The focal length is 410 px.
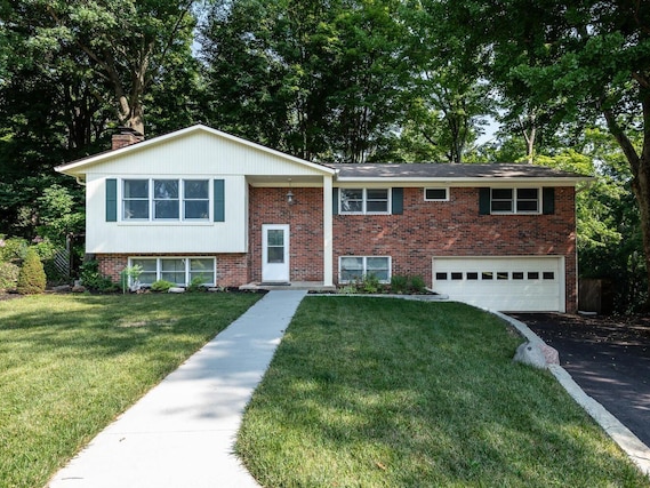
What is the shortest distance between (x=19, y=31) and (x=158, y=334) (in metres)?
17.3

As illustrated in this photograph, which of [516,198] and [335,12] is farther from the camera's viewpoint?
[335,12]

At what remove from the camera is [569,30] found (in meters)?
10.2

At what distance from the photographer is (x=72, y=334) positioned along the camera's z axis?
642cm

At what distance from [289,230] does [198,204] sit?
3.01 m

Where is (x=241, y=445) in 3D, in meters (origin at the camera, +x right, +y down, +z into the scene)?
(-0.60, 1.45, 2.97)

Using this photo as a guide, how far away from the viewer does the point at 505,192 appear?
45.1 feet

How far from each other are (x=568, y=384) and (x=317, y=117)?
20383mm

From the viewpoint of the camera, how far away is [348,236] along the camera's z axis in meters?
13.6

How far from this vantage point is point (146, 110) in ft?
69.2

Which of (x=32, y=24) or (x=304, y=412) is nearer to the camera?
(x=304, y=412)

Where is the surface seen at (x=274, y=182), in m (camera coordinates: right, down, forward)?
(-1.66, -2.03, 13.59)

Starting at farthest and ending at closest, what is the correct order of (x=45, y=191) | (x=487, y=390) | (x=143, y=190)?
(x=45, y=191) > (x=143, y=190) > (x=487, y=390)

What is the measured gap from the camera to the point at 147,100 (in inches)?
817

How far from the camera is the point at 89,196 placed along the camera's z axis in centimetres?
1251

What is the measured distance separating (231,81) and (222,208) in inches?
427

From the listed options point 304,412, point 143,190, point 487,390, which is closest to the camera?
point 304,412

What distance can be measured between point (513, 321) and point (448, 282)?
545cm

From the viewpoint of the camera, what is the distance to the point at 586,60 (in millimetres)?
7424

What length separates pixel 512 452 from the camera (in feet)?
9.64

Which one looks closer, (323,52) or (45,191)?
(45,191)

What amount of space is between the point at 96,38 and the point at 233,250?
11063mm

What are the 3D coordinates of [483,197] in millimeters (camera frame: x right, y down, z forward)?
(5267, -1552, 13612)
